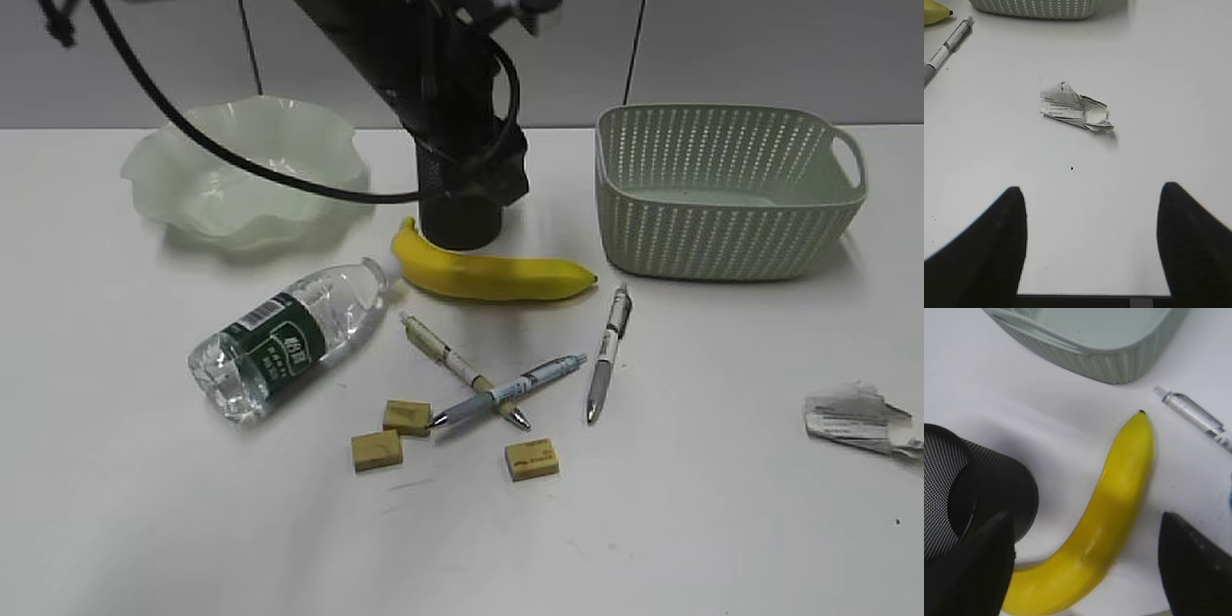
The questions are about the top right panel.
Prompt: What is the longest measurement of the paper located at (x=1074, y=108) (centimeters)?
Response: 8

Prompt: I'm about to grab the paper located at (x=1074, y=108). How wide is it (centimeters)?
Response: 3

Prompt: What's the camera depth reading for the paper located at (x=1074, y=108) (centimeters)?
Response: 38

